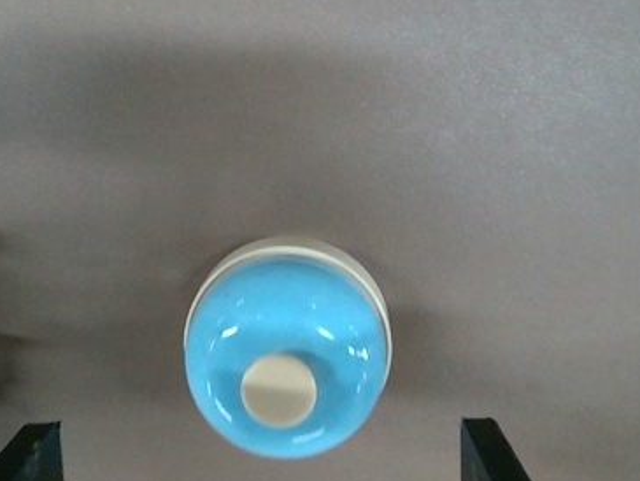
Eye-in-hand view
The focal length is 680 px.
The point at (56, 239) has a depth from the camera of 0.216 m.
The point at (439, 264) sits 0.214 m from the camera.
The direct distance between the point at (56, 239) and the point at (148, 202) works out to 0.032 m.
In the real scene, the point at (134, 369) and the point at (439, 264) are separated by 0.105 m, point to point.
